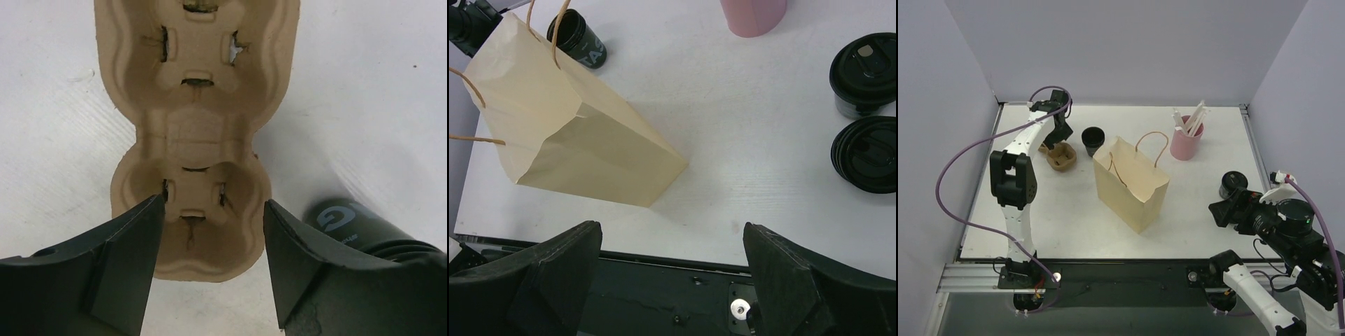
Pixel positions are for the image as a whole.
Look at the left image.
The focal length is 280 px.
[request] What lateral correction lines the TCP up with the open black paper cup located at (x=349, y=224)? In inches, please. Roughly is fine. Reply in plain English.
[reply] Laterally, the open black paper cup located at (x=349, y=224) lies away from the gripper tips by 4 inches right.
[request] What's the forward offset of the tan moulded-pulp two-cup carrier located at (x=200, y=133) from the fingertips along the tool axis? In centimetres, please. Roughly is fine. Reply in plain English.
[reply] The tan moulded-pulp two-cup carrier located at (x=200, y=133) lies ahead of the gripper tips, along the gripper axis, by 4 centimetres.
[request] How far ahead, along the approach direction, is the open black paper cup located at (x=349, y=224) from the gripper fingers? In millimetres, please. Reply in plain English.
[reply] For the fingertips to be even with the open black paper cup located at (x=349, y=224), the arm must advance 17 millimetres.
